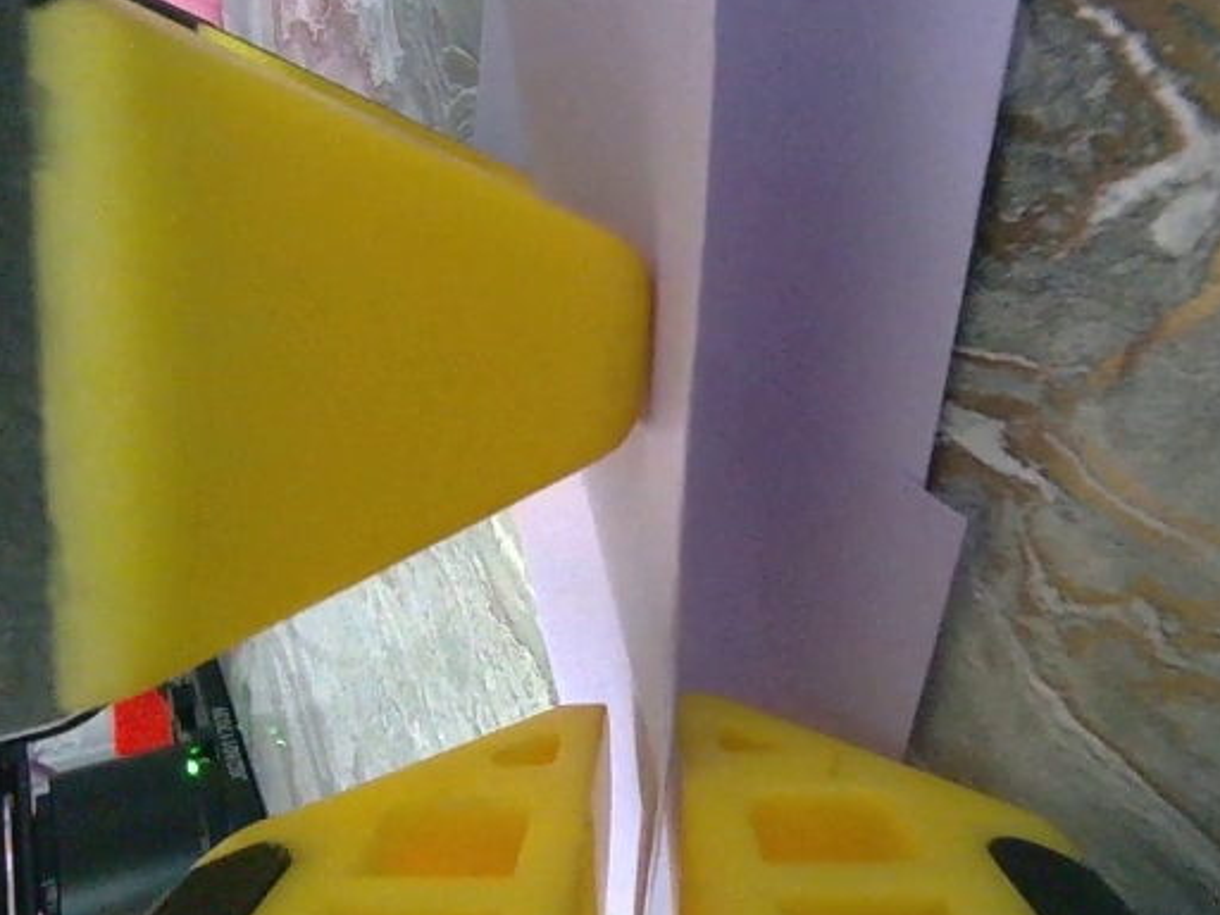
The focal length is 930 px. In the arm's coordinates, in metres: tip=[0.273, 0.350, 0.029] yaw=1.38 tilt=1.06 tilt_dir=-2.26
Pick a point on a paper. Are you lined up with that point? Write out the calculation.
Paper: pixel (785, 141)
Spot straight below the gripper: (745, 716)
Offset right in the image ≈ 0.019 m
Offset up in the image ≈ 0.057 m
Image right, in the arm's axes = (cos(yaw), sin(yaw)) = (cos(1.38), sin(1.38)) = (0.190, 0.982)
Image up, in the arm's axes = (-sin(yaw), cos(yaw)) = (-0.982, 0.190)
Move = offset right · image right + offset up · image up = 0.019 · (0.190, 0.982) + 0.057 · (-0.982, 0.190) = (-0.052, 0.029) m
Goal = tip + move = (0.273, 0.350) + (-0.052, 0.029) = (0.221, 0.379) m
Length of the move = √((-0.052)² + 0.029²) = 0.060 m
Lined up (within 0.02 m)? 0.060 ≥ 0.02, so no
